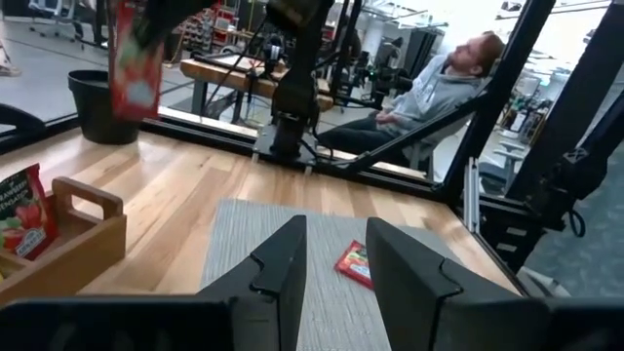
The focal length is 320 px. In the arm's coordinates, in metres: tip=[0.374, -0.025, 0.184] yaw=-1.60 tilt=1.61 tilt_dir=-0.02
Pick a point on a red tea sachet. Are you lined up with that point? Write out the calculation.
Red tea sachet: at (137, 67)
Spot straight below the gripper: below the picture
Error right in the picture ≈ -0.155 m
Error up in the picture ≈ 0.152 m
Picture right, in the arm's axes = (cos(yaw), sin(yaw)) = (cos(-1.60), sin(-1.60)) = (-0.029, -1.000)
Picture up, in the arm's axes = (-sin(yaw), cos(yaw)) = (1.000, -0.029)
Move = error right * picture right + error up * picture up = -0.155 * (-0.029, -1.000) + 0.152 * (1.000, -0.029) = (0.156, 0.151) m
Goal = tip + move = (0.374, -0.025) + (0.156, 0.151) = (0.530, 0.126) m
Length of the move = sqrt(0.156^2 + 0.151^2) = 0.217 m
Lined up (within 0.02 m)? 0.217 >= 0.02, so no
